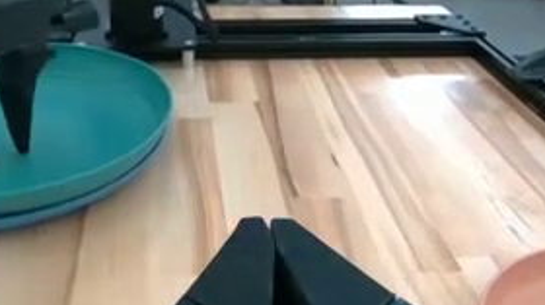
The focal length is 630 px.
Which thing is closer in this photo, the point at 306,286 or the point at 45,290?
the point at 306,286

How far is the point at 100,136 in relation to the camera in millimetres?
483

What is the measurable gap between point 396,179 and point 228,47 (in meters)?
0.260

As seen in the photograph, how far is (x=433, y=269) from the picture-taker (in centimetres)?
38.9

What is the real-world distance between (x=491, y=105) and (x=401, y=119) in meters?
0.094

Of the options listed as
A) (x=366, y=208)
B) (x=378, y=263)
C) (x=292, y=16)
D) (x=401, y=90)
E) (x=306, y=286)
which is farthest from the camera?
(x=292, y=16)

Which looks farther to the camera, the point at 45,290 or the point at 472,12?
the point at 472,12

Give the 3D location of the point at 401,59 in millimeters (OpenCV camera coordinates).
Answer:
(135, -99, 678)

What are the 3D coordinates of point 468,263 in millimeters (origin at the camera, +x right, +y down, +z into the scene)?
(117, 67, 395)

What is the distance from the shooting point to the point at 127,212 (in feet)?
1.359

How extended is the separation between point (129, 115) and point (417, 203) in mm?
229

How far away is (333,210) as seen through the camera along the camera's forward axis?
1.421ft

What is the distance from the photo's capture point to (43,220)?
0.400 meters

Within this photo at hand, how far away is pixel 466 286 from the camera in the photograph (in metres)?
0.377

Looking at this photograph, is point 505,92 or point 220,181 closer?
point 220,181

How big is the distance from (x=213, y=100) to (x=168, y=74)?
0.238 feet

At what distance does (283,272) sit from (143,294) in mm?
280

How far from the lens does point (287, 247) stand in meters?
0.095

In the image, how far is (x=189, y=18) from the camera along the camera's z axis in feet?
2.142

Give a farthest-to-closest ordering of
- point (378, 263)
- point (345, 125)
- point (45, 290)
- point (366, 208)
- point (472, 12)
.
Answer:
point (472, 12) > point (345, 125) > point (366, 208) > point (378, 263) > point (45, 290)

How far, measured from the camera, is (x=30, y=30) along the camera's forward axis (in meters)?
0.371

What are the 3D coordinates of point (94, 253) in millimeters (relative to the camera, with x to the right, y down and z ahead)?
(-108, 62, 377)

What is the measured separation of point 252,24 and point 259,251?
637 mm
